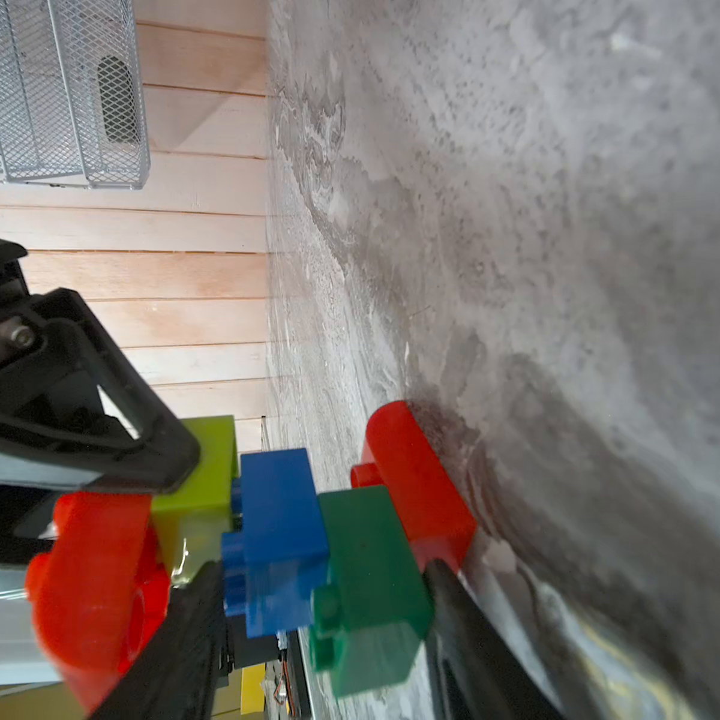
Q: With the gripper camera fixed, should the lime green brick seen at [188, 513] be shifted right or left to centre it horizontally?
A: Right.
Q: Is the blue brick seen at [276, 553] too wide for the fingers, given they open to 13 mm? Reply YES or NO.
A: YES.
